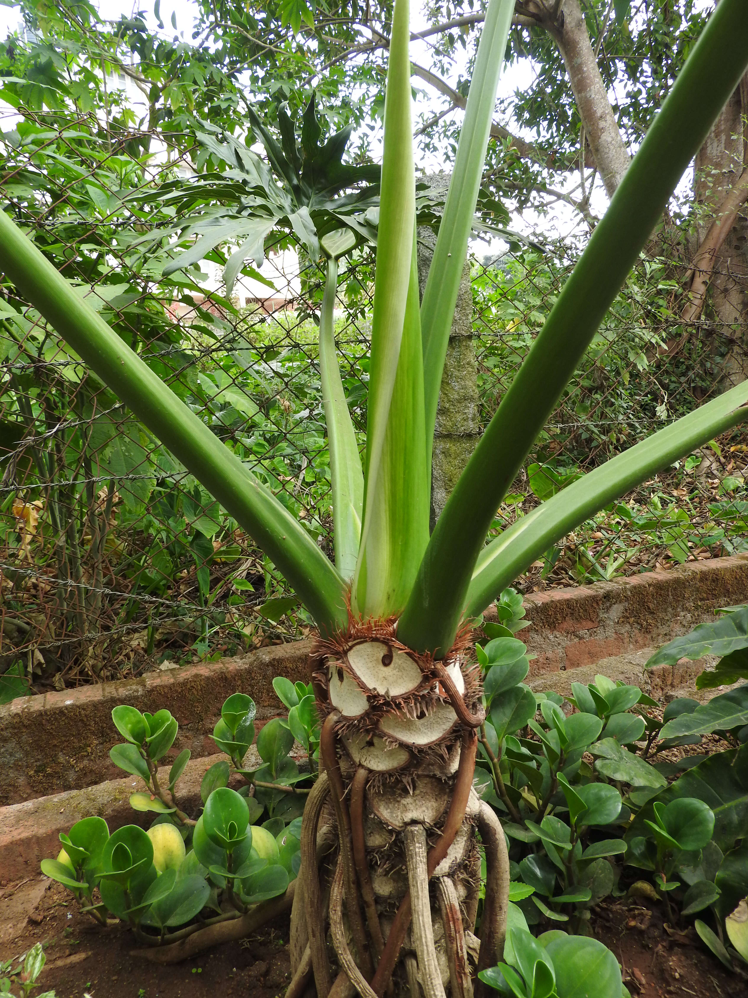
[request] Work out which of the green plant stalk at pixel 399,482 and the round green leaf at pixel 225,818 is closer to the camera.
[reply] the green plant stalk
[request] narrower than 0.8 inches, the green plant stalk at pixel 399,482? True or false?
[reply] false
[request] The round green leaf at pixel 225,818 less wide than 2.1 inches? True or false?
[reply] true
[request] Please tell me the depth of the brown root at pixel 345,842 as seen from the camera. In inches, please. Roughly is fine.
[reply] about 19 inches
